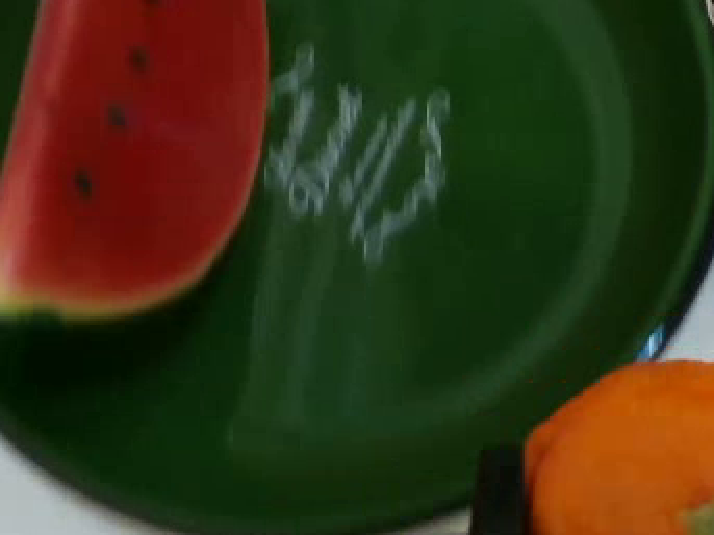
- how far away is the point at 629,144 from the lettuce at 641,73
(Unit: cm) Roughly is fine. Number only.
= Lettuce not found.
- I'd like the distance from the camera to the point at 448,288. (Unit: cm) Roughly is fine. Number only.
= 34
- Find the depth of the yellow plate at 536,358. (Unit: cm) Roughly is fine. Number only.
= No yellow plate in view.
